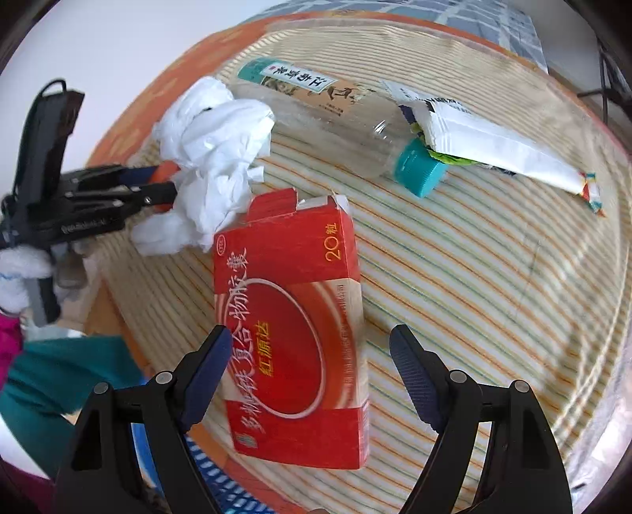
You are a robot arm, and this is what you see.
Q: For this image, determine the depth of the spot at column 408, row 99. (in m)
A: 0.11 m
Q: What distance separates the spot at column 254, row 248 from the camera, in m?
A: 0.12 m
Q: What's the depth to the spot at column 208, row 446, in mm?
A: 132 mm
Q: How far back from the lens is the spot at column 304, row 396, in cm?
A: 10 cm
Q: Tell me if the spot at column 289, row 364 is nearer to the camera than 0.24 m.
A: Yes
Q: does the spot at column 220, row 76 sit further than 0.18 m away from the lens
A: Yes
